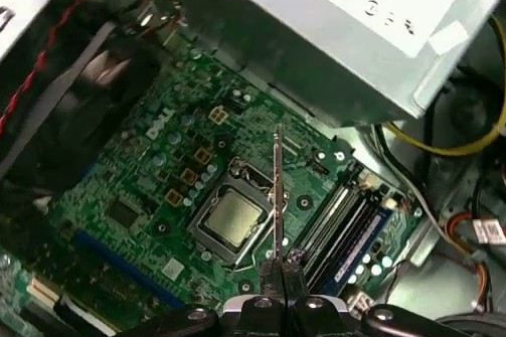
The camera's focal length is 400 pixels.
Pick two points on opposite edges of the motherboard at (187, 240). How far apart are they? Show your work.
True size ≈ 18.5 cm
Edge pixels: (113, 329), (297, 110)
Size in pixels = √((297 - 113)² + (329 - 110)²) = 286 px
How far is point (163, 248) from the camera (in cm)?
29.1
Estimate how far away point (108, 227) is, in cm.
29.0
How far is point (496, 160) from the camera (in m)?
0.29
